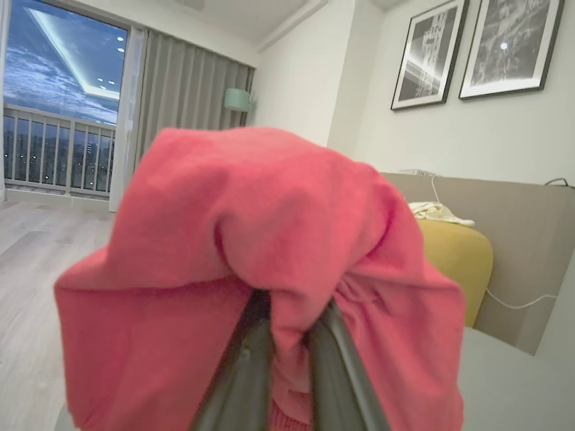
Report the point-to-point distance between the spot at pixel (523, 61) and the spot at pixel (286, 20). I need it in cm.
Roughly 233 centimeters.
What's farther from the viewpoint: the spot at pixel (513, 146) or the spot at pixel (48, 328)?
I think the spot at pixel (513, 146).
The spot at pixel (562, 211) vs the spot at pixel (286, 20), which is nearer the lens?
It's the spot at pixel (562, 211).
